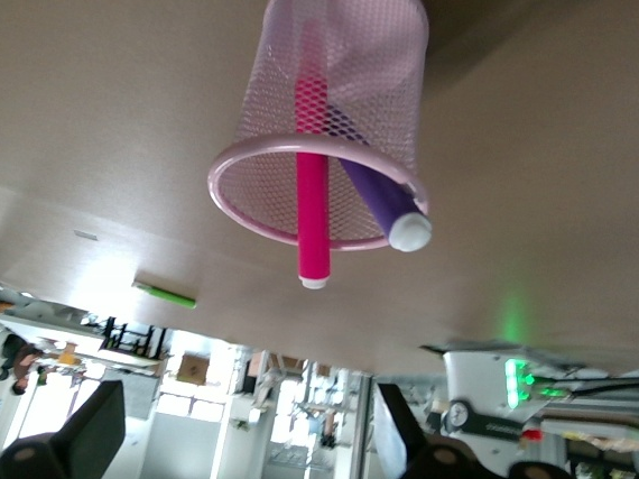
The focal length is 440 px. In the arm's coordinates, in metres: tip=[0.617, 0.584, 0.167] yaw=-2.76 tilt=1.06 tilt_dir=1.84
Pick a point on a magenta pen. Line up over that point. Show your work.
Magenta pen: pixel (309, 178)
Where the gripper would land: (298, 164)
Error right in the image ≈ 0.007 m
Error up in the image ≈ 0.014 m (measured parallel to the ground, though from here the point appears below the landing spot)
Image right, in the arm's axes = (cos(yaw), sin(yaw)) = (cos(-2.76), sin(-2.76)) = (-0.928, -0.372)
Image up, in the arm's axes = (-sin(yaw), cos(yaw)) = (0.372, -0.928)
Move = error right × image right + error up × image up = 0.007 × (-0.928, -0.372) + 0.014 × (0.372, -0.928) = (-0.001, -0.016) m
New position = tip + move = (0.617, 0.584) + (-0.001, -0.016) = (0.616, 0.568) m
Distance to move = √((-0.001)² + (-0.016)²) = 0.016 m
Lined up already (within 0.02 m)? 0.016 < 0.02, so yes
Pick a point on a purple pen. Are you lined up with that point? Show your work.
Purple pen: pixel (380, 192)
Where the gripper would land: (298, 164)
Error right in the image ≈ 0.033 m
Error up in the image ≈ 0.040 m (measured parallel to the ground, though from here the point appears below the landing spot)
Image right, in the arm's axes = (cos(yaw), sin(yaw)) = (cos(-2.76), sin(-2.76)) = (-0.928, -0.372)
Image up, in the arm's axes = (-sin(yaw), cos(yaw)) = (0.372, -0.928)
Move = error right × image right + error up × image up = 0.033 × (-0.928, -0.372) + 0.040 × (0.372, -0.928) = (-0.016, -0.049) m
New position = tip + move = (0.617, 0.584) + (-0.016, -0.049) = (0.601, 0.535) m
Distance to move = √((-0.016)² + (-0.049)²) = 0.052 m
Lined up (within 0.02 m)? 0.052 ≥ 0.02, so no
